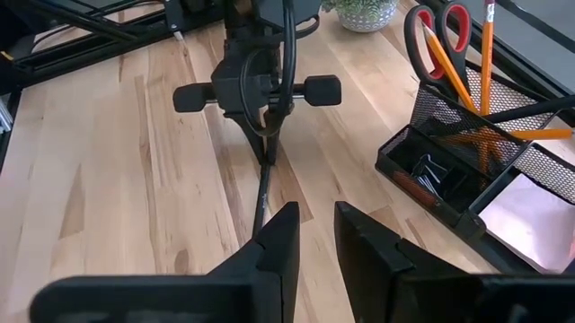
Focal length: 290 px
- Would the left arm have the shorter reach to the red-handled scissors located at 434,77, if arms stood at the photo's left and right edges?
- no
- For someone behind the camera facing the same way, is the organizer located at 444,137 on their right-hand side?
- yes
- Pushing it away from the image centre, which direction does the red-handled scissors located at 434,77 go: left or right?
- right
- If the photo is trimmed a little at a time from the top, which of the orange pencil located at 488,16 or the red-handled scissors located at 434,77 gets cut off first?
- the orange pencil
